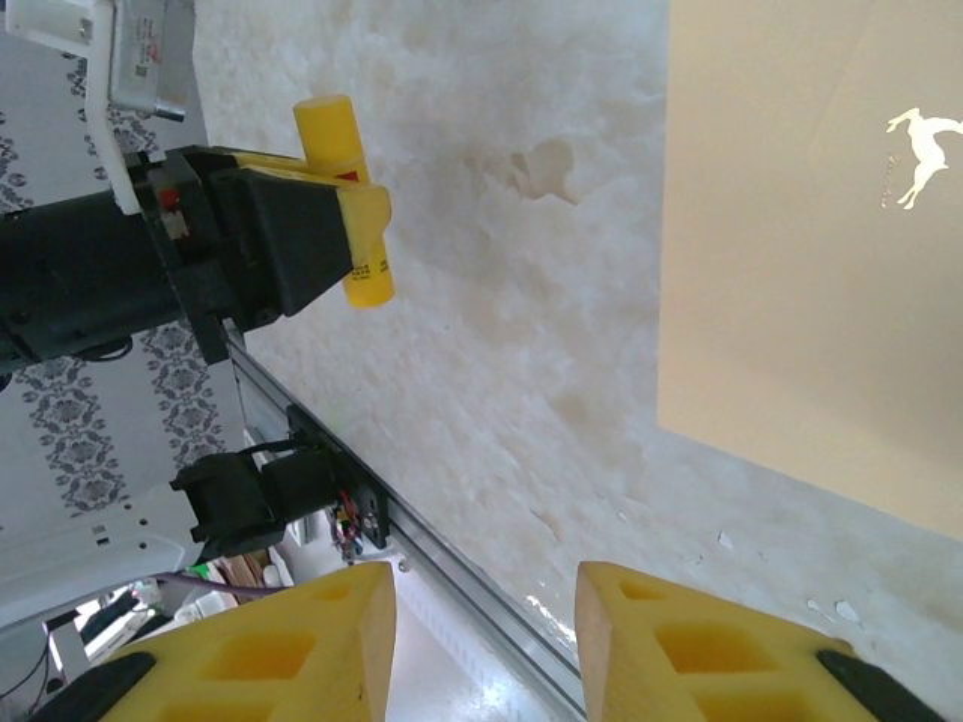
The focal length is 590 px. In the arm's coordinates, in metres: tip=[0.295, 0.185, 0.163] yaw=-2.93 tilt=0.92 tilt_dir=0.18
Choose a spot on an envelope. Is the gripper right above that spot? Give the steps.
Envelope: at (810, 345)
Going straight down, the gripper lands at: (877, 359)
Error right in the picture ≈ -0.020 m
Error up in the picture ≈ -0.001 m
Picture right, in the arm's axes = (cos(yaw), sin(yaw)) = (cos(-2.93), sin(-2.93)) = (-0.978, -0.210)
Picture up, in the arm's axes = (-sin(yaw), cos(yaw)) = (0.210, -0.978)
Move = error right · picture right + error up · picture up = -0.020 · (-0.978, -0.210) + (-0.001) · (0.210, -0.978) = (0.019, 0.005) m
New position = tip + move = (0.295, 0.185) + (0.019, 0.005) = (0.314, 0.190) m
Distance to move = √(0.019² + 0.005²) = 0.01965 m
Lined up (within 0.02 m)? 0.01965 < 0.02, so yes
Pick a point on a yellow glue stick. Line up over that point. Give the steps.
Yellow glue stick: at (325, 121)
Going straight down, the gripper lands at: (877, 359)
Error right in the picture ≈ -0.197 m
Error up in the picture ≈ 0.064 m
Picture right, in the arm's axes = (cos(yaw), sin(yaw)) = (cos(-2.93), sin(-2.93)) = (-0.978, -0.210)
Picture up, in the arm's axes = (-sin(yaw), cos(yaw)) = (0.210, -0.978)
Move = error right · picture right + error up · picture up = -0.197 · (-0.978, -0.210) + 0.064 · (0.210, -0.978) = (0.206, -0.021) m
New position = tip + move = (0.295, 0.185) + (0.206, -0.021) = (0.501, 0.164) m
Distance to move = √(0.206² + (-0.021)²) = 0.207 m
Already lined up (within 0.02 m)? 0.207 ≥ 0.02, so no
